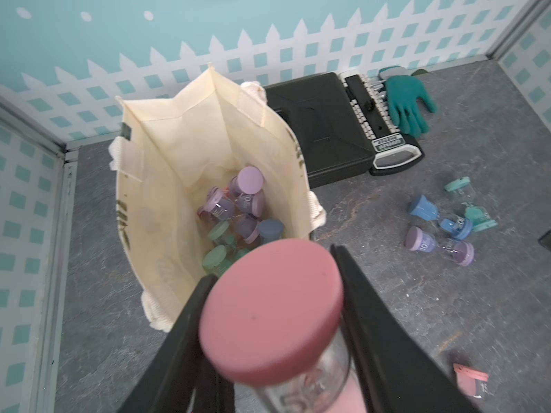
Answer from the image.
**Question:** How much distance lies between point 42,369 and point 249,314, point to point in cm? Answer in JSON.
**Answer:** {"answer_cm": 49.8}

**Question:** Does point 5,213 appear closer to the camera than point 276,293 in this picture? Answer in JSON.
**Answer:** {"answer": false}

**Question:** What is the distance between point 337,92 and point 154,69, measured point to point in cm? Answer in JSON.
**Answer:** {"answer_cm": 38.9}

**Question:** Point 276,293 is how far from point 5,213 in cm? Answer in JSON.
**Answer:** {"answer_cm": 63.0}

